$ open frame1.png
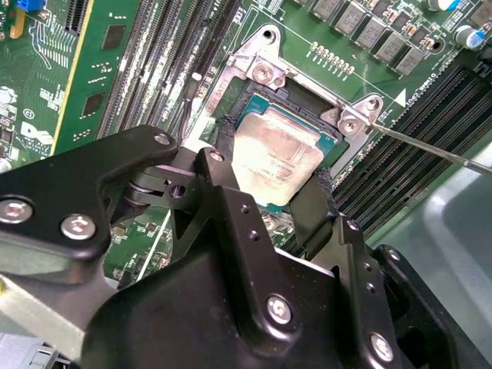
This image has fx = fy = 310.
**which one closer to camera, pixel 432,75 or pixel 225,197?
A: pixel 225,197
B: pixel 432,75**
A

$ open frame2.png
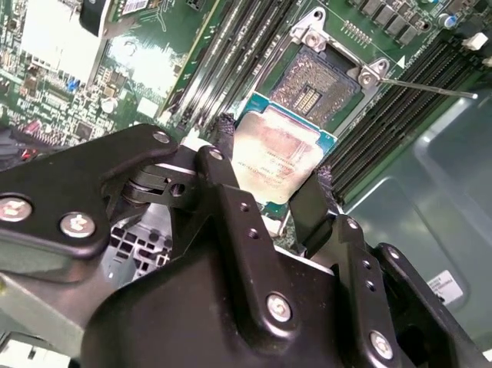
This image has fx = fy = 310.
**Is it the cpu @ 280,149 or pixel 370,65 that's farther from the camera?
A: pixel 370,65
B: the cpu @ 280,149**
A

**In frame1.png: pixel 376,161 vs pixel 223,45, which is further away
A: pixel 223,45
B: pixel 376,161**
B

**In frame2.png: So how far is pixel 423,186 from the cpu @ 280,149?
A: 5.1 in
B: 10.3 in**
A

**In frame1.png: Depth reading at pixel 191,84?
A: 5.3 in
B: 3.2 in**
A

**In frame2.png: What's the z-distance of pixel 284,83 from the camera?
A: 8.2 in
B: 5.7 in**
A

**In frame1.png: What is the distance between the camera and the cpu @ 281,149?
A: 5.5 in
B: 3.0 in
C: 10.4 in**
A

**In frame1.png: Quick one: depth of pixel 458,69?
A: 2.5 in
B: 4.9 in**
B

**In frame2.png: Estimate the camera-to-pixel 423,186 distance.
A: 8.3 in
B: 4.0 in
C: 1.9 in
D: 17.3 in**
A

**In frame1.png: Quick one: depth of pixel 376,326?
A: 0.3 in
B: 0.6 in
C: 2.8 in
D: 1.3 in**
C

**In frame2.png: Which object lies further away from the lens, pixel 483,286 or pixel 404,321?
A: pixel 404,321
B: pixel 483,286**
B

